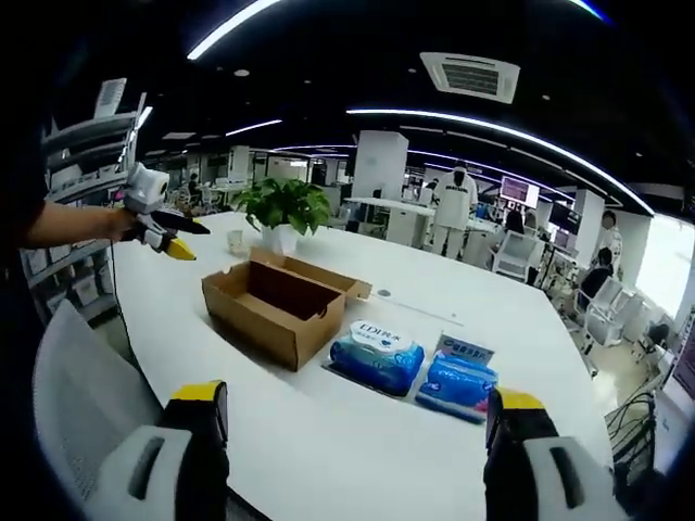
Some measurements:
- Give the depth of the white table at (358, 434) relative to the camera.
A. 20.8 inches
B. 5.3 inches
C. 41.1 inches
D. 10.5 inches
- D
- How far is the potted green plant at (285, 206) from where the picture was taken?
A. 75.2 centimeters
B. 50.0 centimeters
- A
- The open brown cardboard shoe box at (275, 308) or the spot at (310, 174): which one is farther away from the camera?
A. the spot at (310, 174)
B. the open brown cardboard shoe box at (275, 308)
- A
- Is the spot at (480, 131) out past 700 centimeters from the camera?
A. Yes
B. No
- B
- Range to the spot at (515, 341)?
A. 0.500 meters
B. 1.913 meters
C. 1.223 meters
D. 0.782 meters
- A
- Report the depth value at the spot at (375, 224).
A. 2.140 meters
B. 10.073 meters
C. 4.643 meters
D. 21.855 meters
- C
